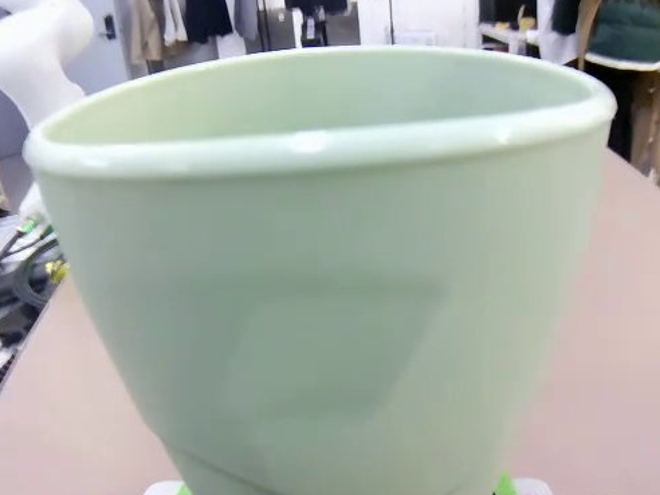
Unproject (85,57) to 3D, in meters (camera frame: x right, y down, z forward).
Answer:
(-1.873, -1.500, 3.246)

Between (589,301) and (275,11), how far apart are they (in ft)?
12.141

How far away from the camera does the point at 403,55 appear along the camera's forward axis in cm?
11.0

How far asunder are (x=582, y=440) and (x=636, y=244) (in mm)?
217

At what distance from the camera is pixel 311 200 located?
4.3 cm

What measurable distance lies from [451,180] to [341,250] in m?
0.012

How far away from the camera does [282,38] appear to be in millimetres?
3581

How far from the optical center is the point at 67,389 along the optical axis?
27.4 cm

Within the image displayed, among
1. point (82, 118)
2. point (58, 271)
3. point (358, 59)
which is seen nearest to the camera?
point (82, 118)

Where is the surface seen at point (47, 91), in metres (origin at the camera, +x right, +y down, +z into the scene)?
(-0.423, -0.243, 0.626)

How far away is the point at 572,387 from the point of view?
0.241 meters

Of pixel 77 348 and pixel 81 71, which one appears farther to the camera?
pixel 81 71

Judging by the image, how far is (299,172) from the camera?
0.138ft

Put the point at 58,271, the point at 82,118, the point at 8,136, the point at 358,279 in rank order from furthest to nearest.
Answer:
the point at 8,136, the point at 58,271, the point at 82,118, the point at 358,279

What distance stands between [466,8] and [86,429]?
412.2 centimetres

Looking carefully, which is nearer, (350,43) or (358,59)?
(358,59)

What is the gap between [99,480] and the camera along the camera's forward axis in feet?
0.708

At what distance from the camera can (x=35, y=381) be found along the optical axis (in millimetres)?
282

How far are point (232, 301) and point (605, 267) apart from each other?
356mm

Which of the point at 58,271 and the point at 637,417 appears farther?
the point at 58,271

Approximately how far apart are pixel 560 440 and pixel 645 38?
1739mm

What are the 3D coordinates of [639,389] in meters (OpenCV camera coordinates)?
(0.176, 0.077, 0.230)

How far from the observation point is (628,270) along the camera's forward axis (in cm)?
32.5
